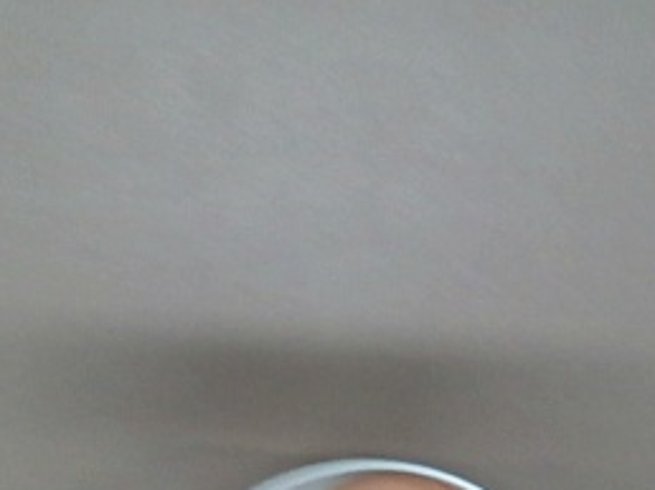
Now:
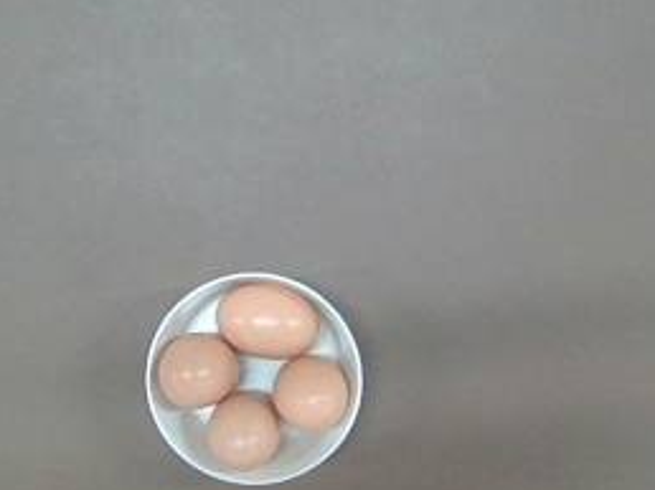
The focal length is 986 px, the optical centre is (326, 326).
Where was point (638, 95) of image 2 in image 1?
out of view
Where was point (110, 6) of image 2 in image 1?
out of view
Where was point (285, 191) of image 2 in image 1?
[478, 304]
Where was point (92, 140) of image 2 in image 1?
[136, 141]
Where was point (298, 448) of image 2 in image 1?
out of view
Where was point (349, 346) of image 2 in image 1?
out of view
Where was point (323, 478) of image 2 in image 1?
out of view
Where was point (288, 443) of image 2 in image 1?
out of view
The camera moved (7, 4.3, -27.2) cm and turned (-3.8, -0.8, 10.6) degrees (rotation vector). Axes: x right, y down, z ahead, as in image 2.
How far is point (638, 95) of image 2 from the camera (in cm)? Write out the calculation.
Match in image 1: out of view, so can't triangulate
Depth ≈ 56.1 cm
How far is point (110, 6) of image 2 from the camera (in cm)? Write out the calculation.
Match in image 1: out of view, so can't triangulate
Depth ≈ 55.3 cm
